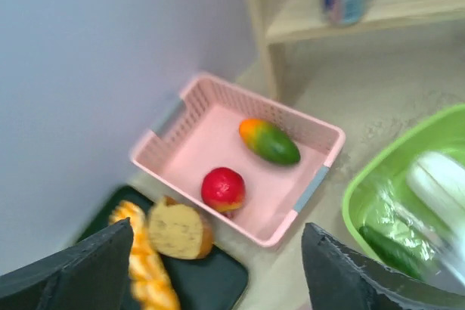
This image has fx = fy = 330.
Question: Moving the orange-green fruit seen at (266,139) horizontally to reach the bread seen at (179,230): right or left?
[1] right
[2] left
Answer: [2]

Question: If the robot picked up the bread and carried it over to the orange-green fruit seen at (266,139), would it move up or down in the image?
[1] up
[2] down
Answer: [1]

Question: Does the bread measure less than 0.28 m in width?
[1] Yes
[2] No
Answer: [1]

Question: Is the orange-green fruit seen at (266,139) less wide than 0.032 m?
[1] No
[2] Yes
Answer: [1]

